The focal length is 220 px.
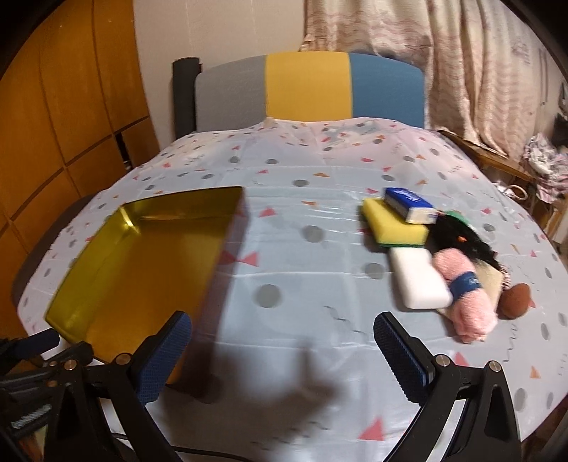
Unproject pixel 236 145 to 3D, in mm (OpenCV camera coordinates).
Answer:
(-139, -311, 599)

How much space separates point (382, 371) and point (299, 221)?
0.232 meters

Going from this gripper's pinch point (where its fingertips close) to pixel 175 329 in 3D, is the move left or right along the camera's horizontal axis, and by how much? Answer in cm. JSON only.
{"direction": "left", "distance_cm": 5.0}

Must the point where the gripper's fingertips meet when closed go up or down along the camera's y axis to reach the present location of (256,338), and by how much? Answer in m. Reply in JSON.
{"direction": "down", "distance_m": 0.051}

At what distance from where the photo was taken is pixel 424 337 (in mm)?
183

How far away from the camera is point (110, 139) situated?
82.1 centimetres

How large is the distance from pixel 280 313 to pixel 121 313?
0.216 m

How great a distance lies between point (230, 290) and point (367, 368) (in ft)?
0.552

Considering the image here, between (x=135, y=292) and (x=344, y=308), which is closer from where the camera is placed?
(x=344, y=308)

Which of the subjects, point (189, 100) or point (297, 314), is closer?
point (297, 314)

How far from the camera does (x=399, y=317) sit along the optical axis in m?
0.205

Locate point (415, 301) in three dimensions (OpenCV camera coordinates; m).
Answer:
(0.141, 0.057, 0.197)

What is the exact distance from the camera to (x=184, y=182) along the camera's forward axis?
474mm

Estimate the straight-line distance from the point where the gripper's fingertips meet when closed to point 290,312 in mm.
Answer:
96

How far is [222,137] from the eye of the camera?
2.218 ft

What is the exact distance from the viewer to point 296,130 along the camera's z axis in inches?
30.84

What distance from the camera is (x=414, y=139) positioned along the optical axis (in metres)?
0.504

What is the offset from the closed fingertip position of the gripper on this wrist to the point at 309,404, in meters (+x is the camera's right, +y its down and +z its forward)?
(0.022, 0.096, 0.022)

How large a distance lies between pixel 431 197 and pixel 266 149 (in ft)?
1.480

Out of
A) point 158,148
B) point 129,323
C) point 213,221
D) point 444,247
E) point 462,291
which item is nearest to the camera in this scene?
point 462,291

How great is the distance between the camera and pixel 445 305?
192 mm

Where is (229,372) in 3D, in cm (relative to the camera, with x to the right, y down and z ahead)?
(-4.9, 11.5, 17.5)

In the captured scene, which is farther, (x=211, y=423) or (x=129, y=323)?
(x=129, y=323)

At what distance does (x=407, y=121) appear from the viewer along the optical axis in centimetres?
76.0

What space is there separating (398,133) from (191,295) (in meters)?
0.694

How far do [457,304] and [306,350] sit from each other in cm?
17.5

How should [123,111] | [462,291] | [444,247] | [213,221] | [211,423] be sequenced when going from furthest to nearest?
[123,111], [213,221], [444,247], [462,291], [211,423]
